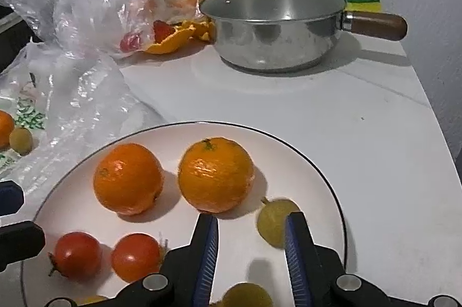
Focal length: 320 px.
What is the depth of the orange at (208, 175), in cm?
17.7
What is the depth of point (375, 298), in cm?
7.0
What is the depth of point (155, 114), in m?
0.287
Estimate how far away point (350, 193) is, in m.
0.206
